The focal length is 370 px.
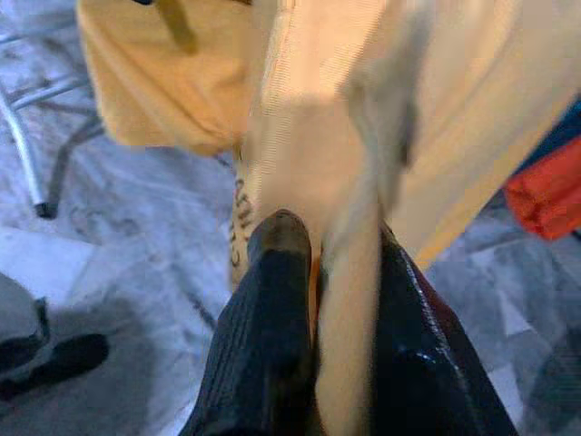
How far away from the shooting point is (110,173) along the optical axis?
0.916 metres

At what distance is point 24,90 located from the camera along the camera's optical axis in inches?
37.92

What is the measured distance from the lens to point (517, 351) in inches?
36.00

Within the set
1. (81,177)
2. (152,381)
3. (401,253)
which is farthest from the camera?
(81,177)

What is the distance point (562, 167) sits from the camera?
827 millimetres

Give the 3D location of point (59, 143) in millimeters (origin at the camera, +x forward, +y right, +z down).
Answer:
(922, -585, -182)

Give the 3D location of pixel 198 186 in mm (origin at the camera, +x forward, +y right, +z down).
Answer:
(951, -241, -74)

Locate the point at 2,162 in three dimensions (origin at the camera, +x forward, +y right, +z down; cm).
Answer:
(86.2, -68.1, -12.5)

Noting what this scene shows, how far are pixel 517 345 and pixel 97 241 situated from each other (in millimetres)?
1046

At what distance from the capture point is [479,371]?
0.198ft

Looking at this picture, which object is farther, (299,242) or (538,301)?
(538,301)

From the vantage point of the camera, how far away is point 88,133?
959 millimetres

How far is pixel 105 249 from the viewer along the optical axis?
0.818 meters

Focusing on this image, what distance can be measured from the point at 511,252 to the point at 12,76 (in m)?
1.477

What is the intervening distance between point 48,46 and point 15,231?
595 millimetres

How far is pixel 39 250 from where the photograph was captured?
2.566ft

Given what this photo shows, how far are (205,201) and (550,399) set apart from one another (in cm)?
95.5

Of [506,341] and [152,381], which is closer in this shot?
[152,381]

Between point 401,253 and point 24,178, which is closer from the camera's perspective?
point 401,253

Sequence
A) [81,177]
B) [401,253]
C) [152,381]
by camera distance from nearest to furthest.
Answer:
[401,253] → [152,381] → [81,177]

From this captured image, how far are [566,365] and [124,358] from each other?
1.037 meters

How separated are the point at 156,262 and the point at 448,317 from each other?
2.757 feet

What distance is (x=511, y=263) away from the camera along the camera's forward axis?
41.75 inches
